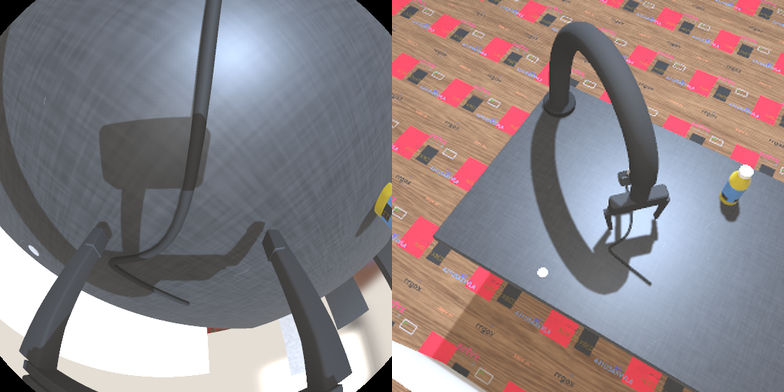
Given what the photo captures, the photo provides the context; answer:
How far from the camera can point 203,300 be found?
7.27 inches

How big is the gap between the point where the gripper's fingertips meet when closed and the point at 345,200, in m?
0.15

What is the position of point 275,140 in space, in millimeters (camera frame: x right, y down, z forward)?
(42, -30, 73)

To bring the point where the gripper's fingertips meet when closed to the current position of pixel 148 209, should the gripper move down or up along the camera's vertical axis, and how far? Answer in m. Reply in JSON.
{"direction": "up", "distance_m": 0.018}

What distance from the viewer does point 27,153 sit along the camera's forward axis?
0.07 m

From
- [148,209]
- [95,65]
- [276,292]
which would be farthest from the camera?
[276,292]

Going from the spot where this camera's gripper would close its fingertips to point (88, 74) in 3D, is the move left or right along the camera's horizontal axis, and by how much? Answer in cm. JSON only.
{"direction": "left", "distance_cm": 4.6}

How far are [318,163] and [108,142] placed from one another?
127 millimetres

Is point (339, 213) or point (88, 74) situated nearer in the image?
point (88, 74)

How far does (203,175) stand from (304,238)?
116 mm

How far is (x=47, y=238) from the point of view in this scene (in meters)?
0.12

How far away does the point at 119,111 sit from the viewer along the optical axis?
0.208 ft

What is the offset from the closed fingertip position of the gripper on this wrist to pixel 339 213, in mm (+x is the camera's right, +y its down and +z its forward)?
(147, -10, 12)

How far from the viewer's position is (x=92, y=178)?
0.08 meters

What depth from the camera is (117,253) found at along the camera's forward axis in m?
0.12

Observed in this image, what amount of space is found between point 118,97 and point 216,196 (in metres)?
0.08

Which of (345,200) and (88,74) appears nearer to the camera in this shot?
(88,74)

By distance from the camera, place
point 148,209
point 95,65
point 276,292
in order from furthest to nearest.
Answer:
point 276,292 > point 148,209 > point 95,65

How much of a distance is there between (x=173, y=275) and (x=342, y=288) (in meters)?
2.58

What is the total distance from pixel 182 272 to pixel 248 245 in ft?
0.22

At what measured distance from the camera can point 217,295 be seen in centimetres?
17.6

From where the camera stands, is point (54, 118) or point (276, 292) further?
point (276, 292)

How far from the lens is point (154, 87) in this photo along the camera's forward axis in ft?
0.19

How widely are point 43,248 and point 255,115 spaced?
0.857ft

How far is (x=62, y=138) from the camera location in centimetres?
6.6

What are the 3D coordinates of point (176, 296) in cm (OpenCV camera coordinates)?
(-2.5, 13.0, 17.4)

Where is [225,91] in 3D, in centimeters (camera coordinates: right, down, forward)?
(1.4, -4.8, 6.0)
